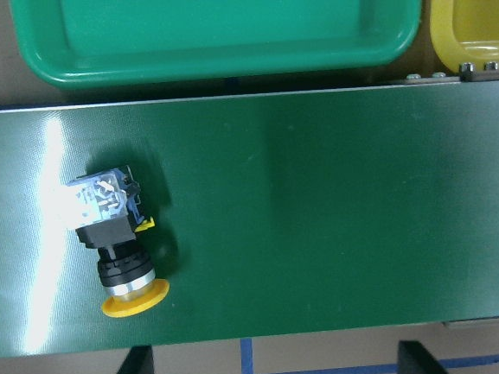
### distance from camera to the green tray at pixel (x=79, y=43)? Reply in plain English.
9.5 in.

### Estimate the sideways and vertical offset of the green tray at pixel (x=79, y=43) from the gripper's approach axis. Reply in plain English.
Go 4.4 in to the left and 5.8 in up.

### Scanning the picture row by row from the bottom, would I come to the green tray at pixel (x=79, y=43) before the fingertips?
No.

